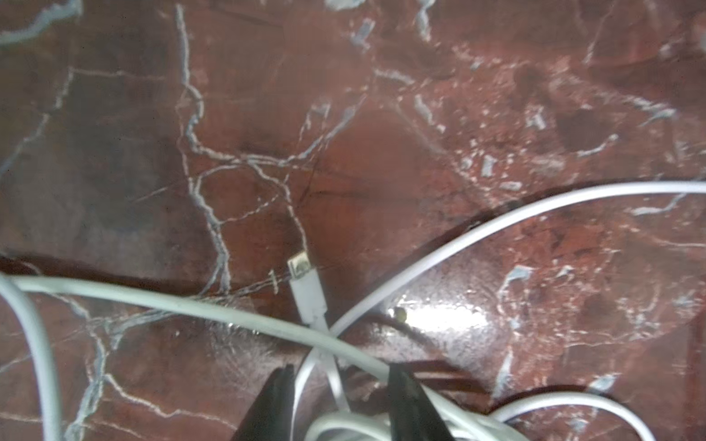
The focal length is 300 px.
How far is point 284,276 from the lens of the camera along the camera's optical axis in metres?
0.114

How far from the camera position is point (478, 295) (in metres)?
0.124

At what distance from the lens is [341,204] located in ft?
0.366

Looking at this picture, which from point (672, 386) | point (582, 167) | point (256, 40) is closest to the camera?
point (256, 40)

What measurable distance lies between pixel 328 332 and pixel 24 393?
0.119 m

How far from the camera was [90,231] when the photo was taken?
0.104m

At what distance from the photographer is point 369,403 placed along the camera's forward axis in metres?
0.127

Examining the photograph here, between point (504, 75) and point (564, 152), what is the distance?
3.6 centimetres

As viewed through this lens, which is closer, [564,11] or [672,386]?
[564,11]

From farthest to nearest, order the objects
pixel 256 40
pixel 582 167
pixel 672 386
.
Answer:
pixel 672 386 → pixel 582 167 → pixel 256 40

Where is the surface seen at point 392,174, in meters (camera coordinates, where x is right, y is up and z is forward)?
(0.014, 0.016, 0.111)

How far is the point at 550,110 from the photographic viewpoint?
0.113 meters

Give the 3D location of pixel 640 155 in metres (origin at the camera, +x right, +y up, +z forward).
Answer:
(0.110, 0.024, 0.120)

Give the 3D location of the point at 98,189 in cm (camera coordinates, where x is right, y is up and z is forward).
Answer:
(-9.0, 1.0, 10.2)

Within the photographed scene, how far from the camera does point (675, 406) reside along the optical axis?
144 mm

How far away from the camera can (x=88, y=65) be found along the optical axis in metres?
0.094

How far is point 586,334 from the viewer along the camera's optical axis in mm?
133

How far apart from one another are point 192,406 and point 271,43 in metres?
0.132

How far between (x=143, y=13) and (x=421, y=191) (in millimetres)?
110

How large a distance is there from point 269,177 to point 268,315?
0.050 m

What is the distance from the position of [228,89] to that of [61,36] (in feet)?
0.179

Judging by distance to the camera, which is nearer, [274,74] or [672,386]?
[274,74]
